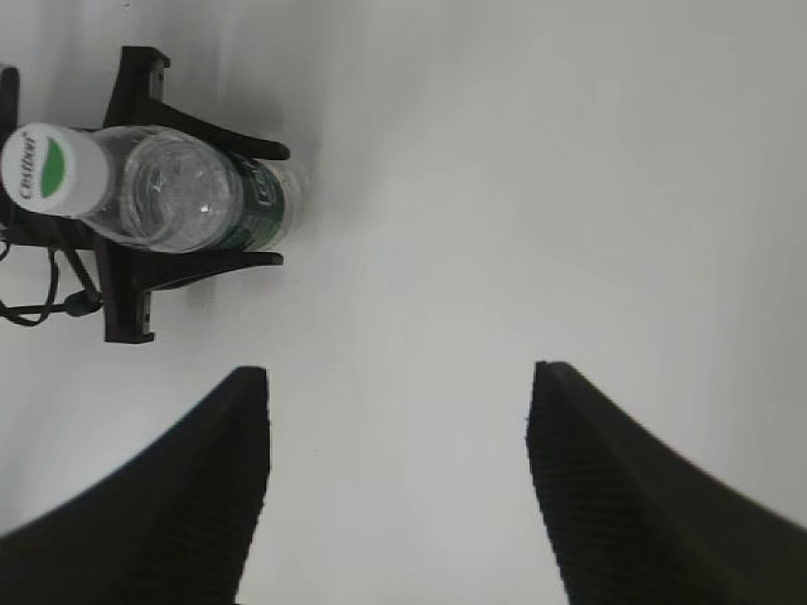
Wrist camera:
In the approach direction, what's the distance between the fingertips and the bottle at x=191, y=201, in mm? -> 139 millimetres
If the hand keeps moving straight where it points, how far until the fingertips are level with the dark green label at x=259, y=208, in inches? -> 7.0 inches
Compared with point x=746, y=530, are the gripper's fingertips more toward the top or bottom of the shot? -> top
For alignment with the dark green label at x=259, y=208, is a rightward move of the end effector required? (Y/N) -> N
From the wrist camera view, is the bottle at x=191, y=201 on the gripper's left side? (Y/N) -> Y
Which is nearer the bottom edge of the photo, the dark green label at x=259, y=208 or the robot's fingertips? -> the robot's fingertips
